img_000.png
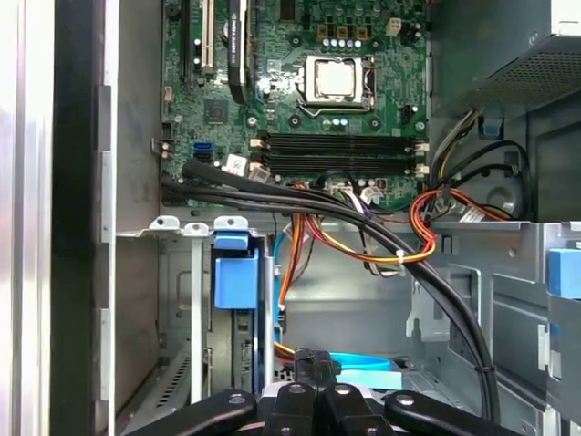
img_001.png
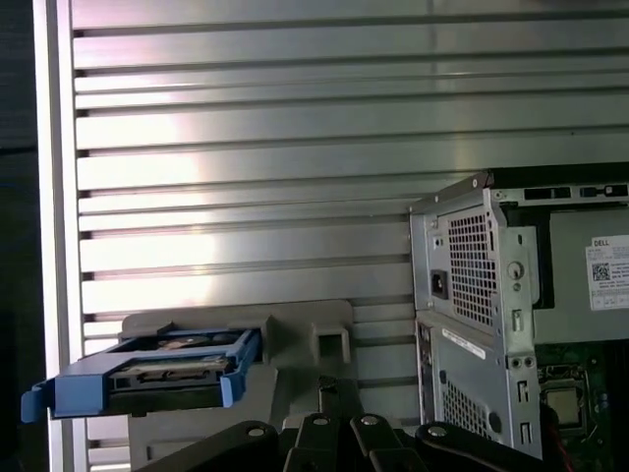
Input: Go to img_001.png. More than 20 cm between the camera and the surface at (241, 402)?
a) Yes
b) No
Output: a)
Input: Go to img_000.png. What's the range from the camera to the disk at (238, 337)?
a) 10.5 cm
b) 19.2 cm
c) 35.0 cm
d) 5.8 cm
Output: b)
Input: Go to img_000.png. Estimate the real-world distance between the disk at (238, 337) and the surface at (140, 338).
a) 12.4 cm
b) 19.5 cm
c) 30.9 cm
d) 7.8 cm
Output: a)
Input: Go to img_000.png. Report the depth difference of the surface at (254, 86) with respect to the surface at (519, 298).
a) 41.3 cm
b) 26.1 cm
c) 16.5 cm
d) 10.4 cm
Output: d)
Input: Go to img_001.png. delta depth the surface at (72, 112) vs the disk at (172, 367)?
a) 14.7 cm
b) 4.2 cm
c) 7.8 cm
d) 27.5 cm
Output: a)
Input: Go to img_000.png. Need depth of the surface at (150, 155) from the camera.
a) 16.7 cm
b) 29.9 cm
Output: b)
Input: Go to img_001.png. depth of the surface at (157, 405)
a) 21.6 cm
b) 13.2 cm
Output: a)
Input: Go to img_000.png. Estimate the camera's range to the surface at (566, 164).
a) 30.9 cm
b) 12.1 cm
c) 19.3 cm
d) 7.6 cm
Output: a)
